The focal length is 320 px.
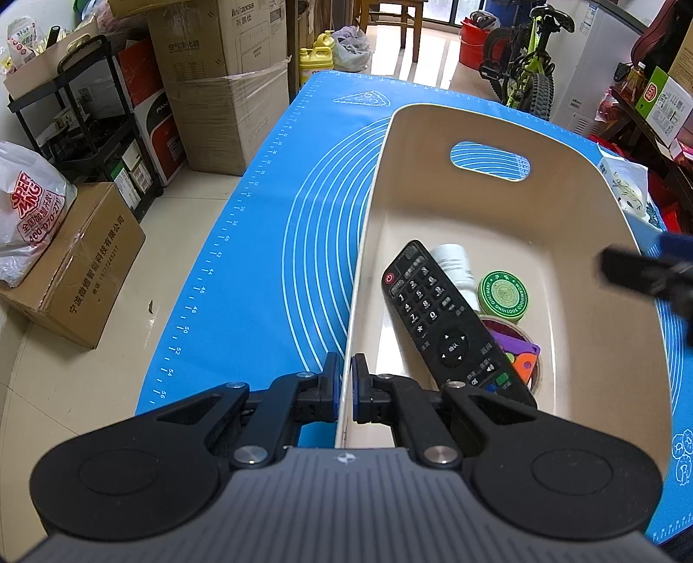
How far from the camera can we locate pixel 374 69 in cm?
153.9

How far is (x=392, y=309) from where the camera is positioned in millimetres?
260

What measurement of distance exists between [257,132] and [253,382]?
3.039 feet

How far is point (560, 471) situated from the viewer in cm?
4.6

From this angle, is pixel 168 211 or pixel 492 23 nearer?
pixel 168 211

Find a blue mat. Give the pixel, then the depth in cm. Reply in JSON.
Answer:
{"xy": [277, 243], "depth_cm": 29.4}

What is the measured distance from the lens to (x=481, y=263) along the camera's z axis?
29.2 cm

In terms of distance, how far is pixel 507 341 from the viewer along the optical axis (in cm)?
19.4

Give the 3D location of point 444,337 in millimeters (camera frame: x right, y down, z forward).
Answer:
(63, 35, 203)

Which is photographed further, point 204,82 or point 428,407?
point 204,82

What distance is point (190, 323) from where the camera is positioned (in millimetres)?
249

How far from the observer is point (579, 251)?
242 millimetres

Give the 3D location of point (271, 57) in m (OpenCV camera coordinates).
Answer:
(-0.247, -0.726, 0.832)

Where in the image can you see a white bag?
[30, 208]

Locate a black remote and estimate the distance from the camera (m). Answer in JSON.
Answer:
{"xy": [446, 321], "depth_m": 0.205}

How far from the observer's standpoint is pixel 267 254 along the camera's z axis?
28.7 cm

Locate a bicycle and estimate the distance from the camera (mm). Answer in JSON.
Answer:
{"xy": [529, 65], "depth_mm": 703}

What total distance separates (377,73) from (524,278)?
1674mm

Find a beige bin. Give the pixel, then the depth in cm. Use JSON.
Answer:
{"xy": [576, 208], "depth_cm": 24.2}

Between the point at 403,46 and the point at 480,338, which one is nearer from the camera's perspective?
the point at 480,338

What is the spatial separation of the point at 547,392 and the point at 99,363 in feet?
3.058

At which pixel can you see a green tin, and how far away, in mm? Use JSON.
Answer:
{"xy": [503, 296], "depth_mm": 253}

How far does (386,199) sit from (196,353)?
21.3 cm
